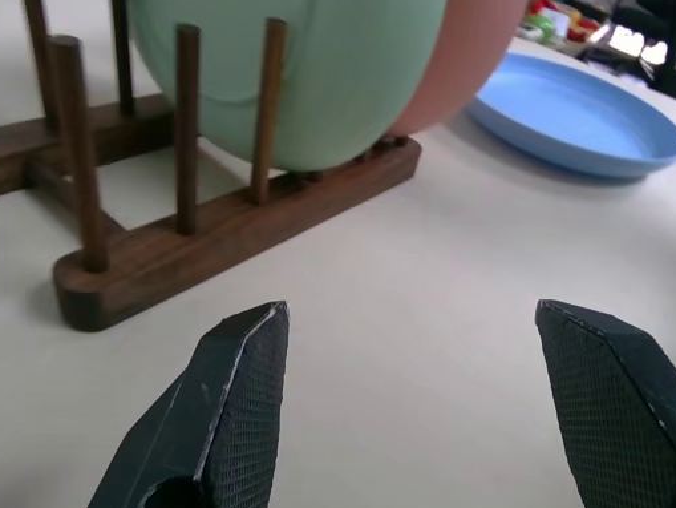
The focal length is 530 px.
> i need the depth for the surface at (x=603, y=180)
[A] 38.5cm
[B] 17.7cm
[A] 38.5cm
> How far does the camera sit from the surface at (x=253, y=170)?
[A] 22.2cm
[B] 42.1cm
[A] 22.2cm
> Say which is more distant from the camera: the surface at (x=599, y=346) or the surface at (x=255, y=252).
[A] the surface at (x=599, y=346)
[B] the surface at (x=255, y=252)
[B] the surface at (x=255, y=252)
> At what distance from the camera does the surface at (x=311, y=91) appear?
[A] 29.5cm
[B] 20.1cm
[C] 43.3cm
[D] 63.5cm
[B] 20.1cm
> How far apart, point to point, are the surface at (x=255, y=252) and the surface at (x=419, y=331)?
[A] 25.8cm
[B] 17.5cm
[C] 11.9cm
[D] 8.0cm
[D] 8.0cm
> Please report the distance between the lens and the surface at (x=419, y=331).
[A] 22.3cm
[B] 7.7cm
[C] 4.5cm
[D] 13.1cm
[A] 22.3cm
